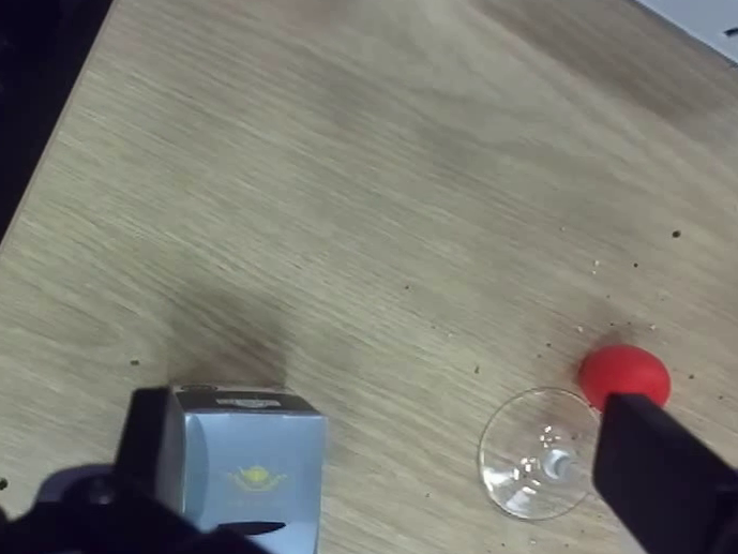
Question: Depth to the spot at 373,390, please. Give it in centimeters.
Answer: Approximately 43.6 centimeters

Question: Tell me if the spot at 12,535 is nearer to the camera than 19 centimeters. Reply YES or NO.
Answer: YES

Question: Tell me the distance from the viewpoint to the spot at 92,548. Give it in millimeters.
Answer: Approximately 100 millimeters

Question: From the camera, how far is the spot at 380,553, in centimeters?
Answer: Approximately 44.5 centimeters

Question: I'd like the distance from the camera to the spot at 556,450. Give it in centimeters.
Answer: Approximately 47.5 centimeters

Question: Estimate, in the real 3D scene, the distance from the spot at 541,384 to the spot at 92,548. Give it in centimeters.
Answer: Approximately 39.4 centimeters

